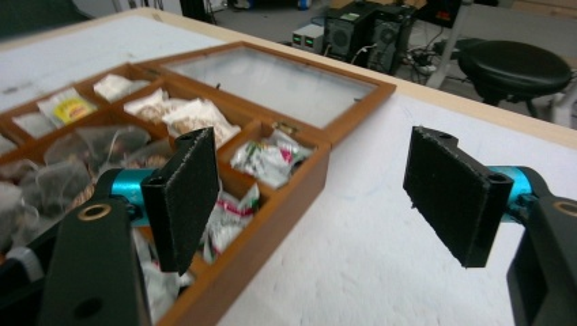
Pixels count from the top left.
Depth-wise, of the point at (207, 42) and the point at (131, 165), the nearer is the point at (131, 165).
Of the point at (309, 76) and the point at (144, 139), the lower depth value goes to the point at (144, 139).
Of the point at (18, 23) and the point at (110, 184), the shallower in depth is the point at (110, 184).
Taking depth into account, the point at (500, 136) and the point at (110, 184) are 0.38 m apart.
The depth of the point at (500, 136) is 0.33 m.
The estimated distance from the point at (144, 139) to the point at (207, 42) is 0.33 m.
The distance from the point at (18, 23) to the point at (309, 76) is 2.54 m.
